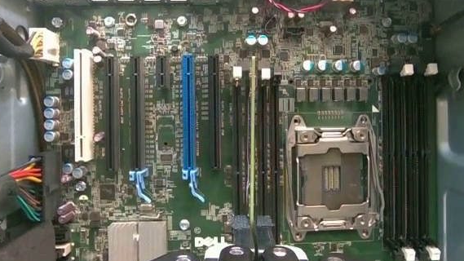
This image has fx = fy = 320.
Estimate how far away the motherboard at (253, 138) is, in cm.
26.4
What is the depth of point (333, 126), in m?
0.267
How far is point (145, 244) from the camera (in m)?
0.252
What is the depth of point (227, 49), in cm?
26.4
